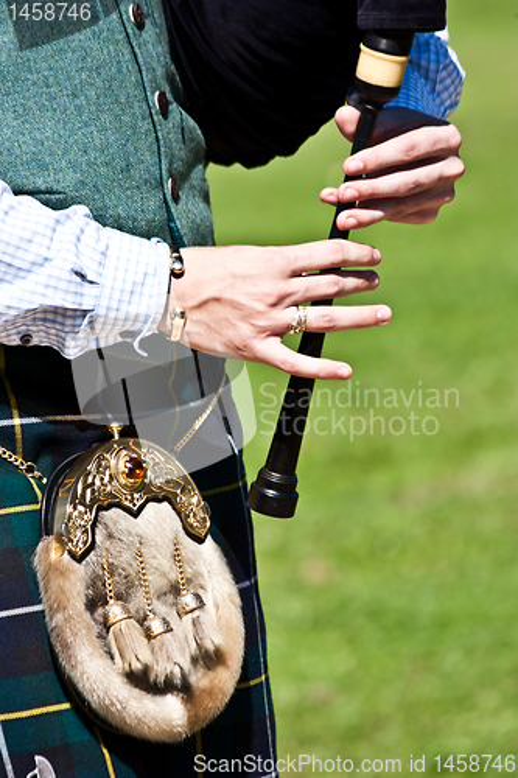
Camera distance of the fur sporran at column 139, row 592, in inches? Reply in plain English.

The range from the camera to the fur sporran at column 139, row 592 is 36.8 inches.

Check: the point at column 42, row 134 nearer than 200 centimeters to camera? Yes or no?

yes

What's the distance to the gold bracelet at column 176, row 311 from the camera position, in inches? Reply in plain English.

In this image, the depth of the gold bracelet at column 176, row 311 is roughly 35.0 inches.

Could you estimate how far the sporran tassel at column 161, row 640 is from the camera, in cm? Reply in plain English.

The depth of the sporran tassel at column 161, row 640 is 92.7 centimeters.

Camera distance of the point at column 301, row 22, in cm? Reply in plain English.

Looking through the camera, the point at column 301, row 22 is about 98.8 centimeters away.

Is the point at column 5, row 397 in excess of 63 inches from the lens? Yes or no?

no

